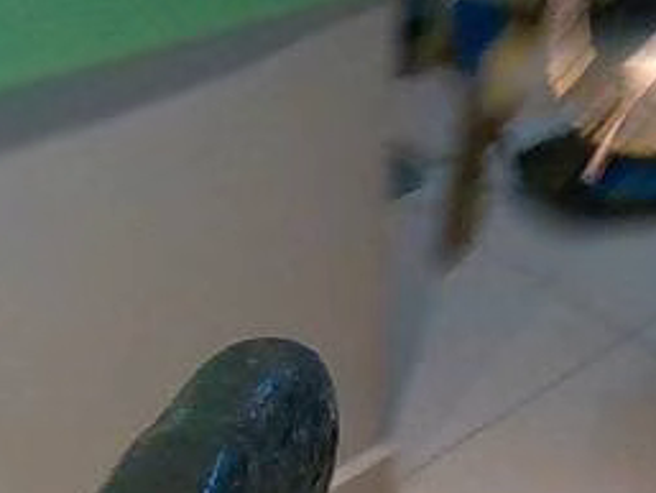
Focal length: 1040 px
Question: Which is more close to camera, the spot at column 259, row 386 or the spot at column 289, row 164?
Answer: The spot at column 259, row 386.

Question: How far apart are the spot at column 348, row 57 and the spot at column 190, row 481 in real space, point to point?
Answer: 79.6 cm.

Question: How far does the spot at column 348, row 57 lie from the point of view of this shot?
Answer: 84.9 cm.

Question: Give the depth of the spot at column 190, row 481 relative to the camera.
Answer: 7.1 cm.

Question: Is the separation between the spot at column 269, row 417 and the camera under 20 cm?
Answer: Yes.

